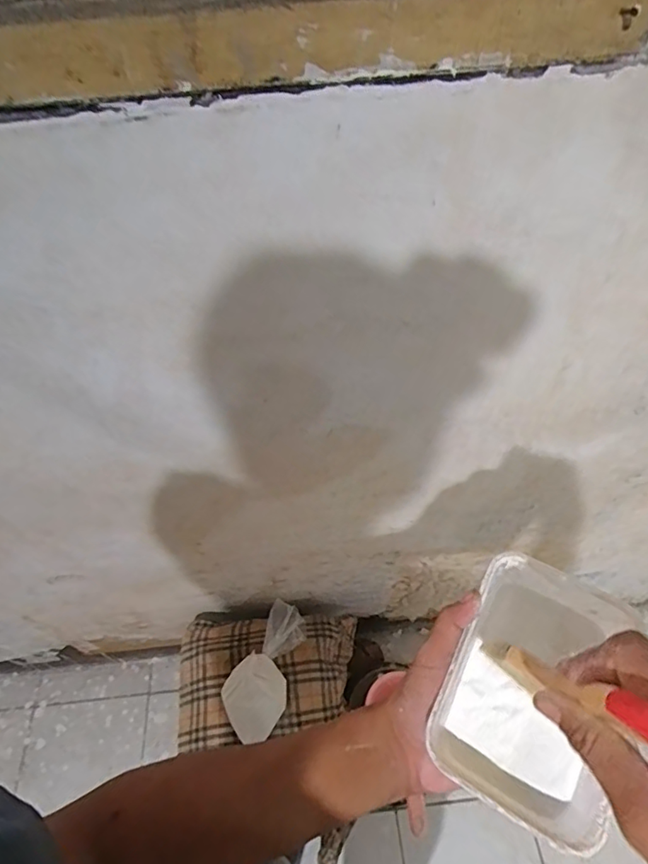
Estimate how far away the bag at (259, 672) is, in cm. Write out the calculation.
Edges: (302, 617), (233, 731)
Actual size ≈ 24.9 cm
Size in pixels = √((302 - 233)² + (731 - 617)²) = 133 px
Focal length ≈ 500 px
Distance = focal length × actual size / size in pixels = 500 × 24.9 / 133 = 93.6 cm
